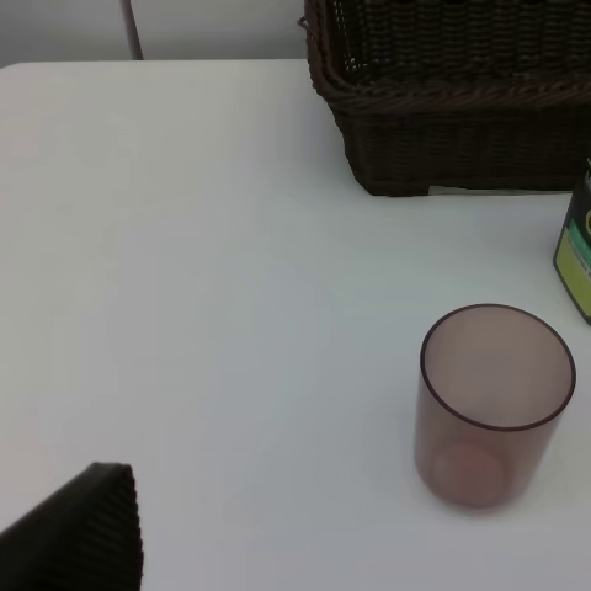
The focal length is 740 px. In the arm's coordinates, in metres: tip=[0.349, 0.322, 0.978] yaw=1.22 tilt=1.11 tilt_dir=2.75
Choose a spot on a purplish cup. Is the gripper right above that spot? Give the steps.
Purplish cup: pixel (494, 406)
Where the gripper would land: below the picture
Error right in the picture ~ 0.089 m
Error up in the picture ~ 0.155 m
Picture right, in the arm's axes = (cos(yaw), sin(yaw)) = (cos(1.22), sin(1.22)) = (0.344, 0.939)
Picture up, in the arm's axes = (-sin(yaw), cos(yaw)) = (-0.939, 0.344)
Move = error right * picture right + error up * picture up = 0.089 * (0.344, 0.939) + 0.155 * (-0.939, 0.344) = (-0.115, 0.137) m
Goal = tip + move = (0.349, 0.322) + (-0.115, 0.137) = (0.234, 0.459) m
Distance to move = sqrt((-0.115)**2 + 0.137**2) = 0.179 m
Lined up (within 0.02 m)? 0.179 >= 0.02, so no
